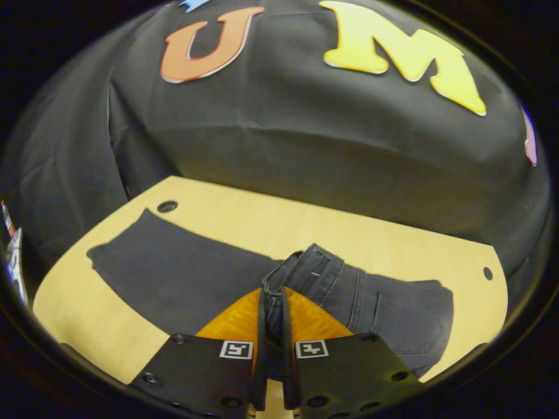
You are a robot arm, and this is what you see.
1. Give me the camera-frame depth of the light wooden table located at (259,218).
38.4cm.
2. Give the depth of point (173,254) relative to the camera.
27.3cm.
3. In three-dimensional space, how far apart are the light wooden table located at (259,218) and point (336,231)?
16.2cm.
